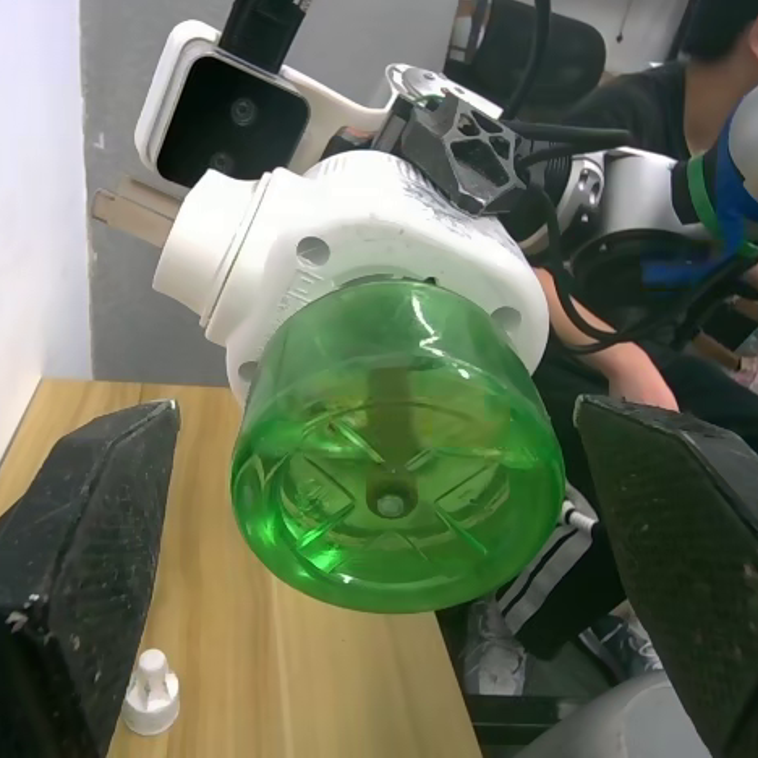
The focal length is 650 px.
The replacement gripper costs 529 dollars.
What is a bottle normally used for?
Holding liquids
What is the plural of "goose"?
Geese
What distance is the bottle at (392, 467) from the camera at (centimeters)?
8.7
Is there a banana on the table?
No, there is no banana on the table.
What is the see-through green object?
A bottle
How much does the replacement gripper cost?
529 dollars
